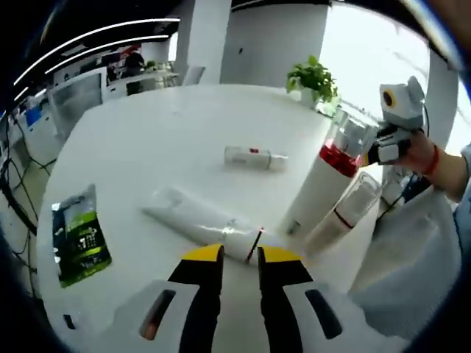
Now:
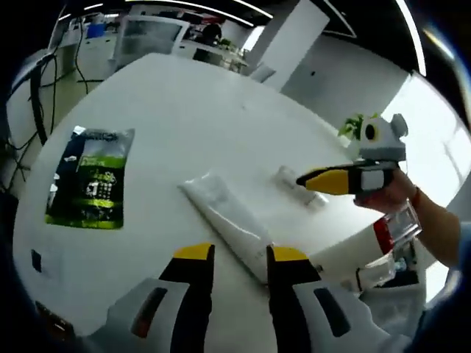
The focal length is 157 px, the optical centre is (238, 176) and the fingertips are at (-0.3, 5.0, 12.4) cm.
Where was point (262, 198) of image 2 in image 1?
[218, 184]
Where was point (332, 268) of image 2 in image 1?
[308, 215]
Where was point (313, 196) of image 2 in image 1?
[268, 159]
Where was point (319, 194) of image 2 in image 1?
[274, 155]
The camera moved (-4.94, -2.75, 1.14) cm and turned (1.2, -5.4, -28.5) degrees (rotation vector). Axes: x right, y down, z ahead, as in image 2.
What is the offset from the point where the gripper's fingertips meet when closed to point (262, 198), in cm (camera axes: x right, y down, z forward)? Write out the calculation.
Match in image 1: (218, 184)
Lens distortion: small
Without the rotation = (218, 184) rotated by (-1.2, 5.4, 28.5) degrees = (230, 180)
Shift in x = 230 - 262 = -32 px
Pixels from centre = 230 - 238 = -8 px
Depth = (focal length * move right - pixels from centre * move ahead) / shift = (157 * (-4.94) - (-8) * 1.14) / (-32) = (-775.58 - (-9.12)) / (-32) = -766.46 / (-32) = 24.0 cm
Right of the camera = (x - centre x) * depth / focal length = (262 - 238) * 24.0 / 157 = 3.7 cm
Down from the camera = (y - centre y) * depth / focal length = (198 - 176) * 24.0 / 157 = 3.4 cm
From the fingertips = (right, down, depth) - fingertips = (3.7, 3.4, 24.0) - (-0.3, 5.0, 12.4) = (4.0, -1.6, 11.6) cm
Between the fingers? no
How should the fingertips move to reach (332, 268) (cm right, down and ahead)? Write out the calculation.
Match in image 1: (308, 215)
Lens distortion: too large to triangulate
Estimated depth: about 13.0 cm
Right of the camera: about 10.6 cm
Down from the camera: about 10.5 cm
From the fingertips = (right, down, depth) - fingertips = (10.6, 10.5, 13.0) - (-0.3, 5.0, 12.4) = (10.9, 5.5, 0.6) cm
Between the fingers? no
